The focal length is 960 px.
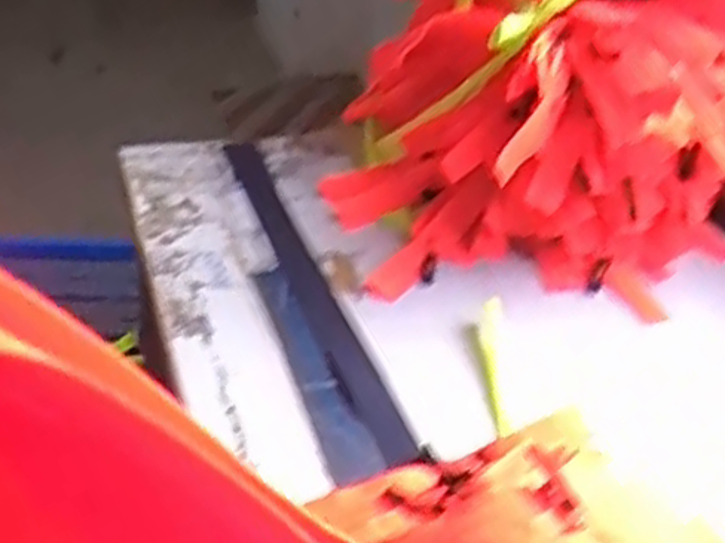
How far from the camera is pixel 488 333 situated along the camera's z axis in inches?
33.82

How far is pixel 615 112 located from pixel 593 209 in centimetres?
9.9

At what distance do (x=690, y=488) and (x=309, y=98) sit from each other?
7.178 feet

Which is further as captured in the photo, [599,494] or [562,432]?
[562,432]

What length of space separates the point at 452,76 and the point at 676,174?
253mm

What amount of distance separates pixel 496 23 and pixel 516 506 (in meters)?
0.556

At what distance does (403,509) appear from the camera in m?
0.681

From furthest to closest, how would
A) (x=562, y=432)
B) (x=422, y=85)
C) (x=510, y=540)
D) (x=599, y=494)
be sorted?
(x=422, y=85) > (x=562, y=432) > (x=599, y=494) > (x=510, y=540)

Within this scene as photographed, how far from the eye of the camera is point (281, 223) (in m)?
0.961

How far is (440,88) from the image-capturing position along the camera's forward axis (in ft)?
3.398

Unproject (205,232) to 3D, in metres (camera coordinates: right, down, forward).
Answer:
(-0.152, -0.037, 0.936)

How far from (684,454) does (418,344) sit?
0.238 metres

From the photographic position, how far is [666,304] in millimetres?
930

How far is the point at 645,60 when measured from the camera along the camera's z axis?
0.901m

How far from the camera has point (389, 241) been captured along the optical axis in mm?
949

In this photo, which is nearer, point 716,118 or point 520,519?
point 520,519

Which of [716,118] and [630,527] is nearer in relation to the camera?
[630,527]

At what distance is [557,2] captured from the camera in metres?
0.975

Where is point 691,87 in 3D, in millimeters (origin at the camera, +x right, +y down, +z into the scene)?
(321, -179, 932)

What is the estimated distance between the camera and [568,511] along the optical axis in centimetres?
59.5

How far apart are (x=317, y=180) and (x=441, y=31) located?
0.204 metres

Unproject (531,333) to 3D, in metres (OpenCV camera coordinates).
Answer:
(0.153, 0.057, 0.866)

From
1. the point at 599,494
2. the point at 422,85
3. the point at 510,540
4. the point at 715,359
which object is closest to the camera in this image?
the point at 510,540
